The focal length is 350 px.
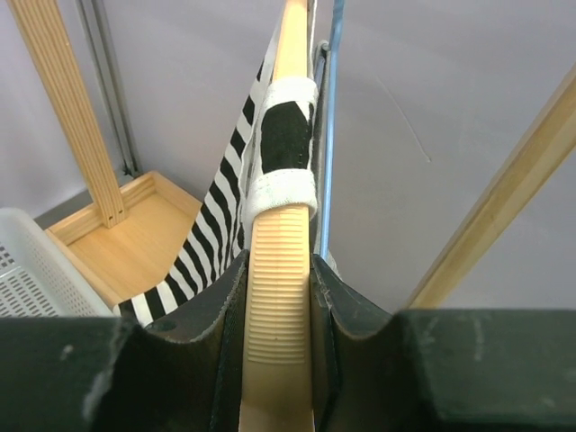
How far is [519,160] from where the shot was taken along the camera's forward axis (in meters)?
0.164

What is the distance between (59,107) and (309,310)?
0.527 meters

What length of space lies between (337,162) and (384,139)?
8.2 centimetres

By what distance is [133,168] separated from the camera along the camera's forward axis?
0.847 m

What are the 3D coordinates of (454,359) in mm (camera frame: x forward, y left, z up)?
(32, -15, -13)

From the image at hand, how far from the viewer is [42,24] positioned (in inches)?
16.57

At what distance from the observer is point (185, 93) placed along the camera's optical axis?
600mm

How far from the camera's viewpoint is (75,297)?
0.494 meters

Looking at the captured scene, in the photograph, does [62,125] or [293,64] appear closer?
[293,64]

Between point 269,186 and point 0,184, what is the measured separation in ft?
2.330

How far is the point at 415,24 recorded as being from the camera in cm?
34.9

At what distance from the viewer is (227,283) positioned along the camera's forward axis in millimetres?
107

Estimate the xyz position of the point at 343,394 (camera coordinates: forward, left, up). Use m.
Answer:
(0.064, -0.010, -0.032)

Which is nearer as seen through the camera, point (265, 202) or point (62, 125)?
point (265, 202)

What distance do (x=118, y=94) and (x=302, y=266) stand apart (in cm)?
73.8

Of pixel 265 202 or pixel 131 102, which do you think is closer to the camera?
pixel 265 202

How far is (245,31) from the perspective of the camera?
465 mm
